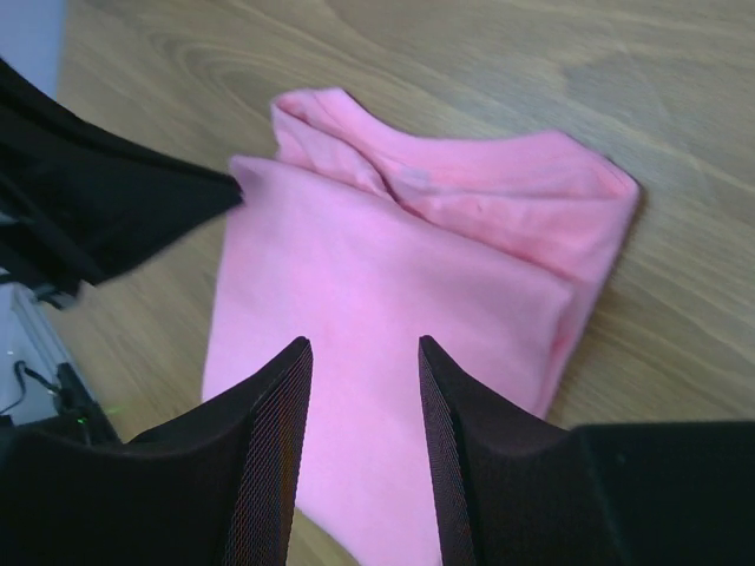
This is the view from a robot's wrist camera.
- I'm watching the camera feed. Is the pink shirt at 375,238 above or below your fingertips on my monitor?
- Above.
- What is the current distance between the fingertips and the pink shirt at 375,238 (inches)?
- 3.8 in.
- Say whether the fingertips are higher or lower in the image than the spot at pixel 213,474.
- Higher.
